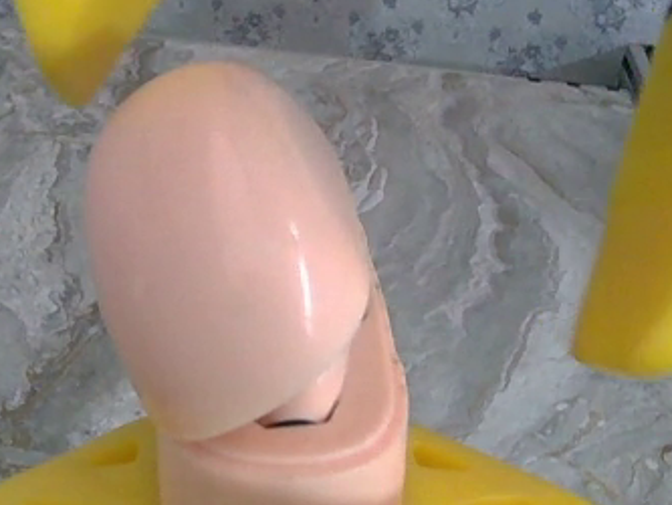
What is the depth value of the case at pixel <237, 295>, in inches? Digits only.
2.2
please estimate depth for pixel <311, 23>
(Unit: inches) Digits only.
25.8
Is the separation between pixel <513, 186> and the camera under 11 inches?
No
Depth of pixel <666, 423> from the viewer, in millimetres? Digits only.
373
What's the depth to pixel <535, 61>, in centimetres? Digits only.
66.2
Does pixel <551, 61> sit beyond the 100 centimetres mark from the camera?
No
